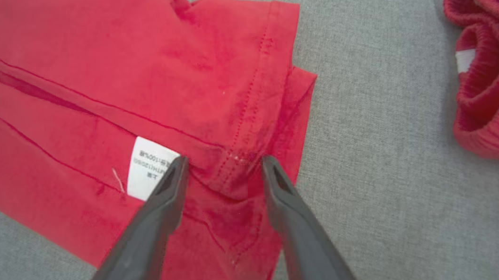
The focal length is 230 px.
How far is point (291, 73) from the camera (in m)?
0.120
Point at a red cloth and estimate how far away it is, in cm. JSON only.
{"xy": [84, 62], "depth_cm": 12.5}
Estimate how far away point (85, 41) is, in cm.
12.8
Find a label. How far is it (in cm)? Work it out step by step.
Position in the image: (153, 156)
Edge pixels: (137, 197), (158, 144)
Size in the image = sqrt((158 - 137)^2 + (197 - 144)^2) = 57 px
Real size: about 2.8 cm
Distance = focal length * real size / size in the image = 230 * 2.8 / 57 = 11.3 cm
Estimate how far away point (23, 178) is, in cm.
11.8
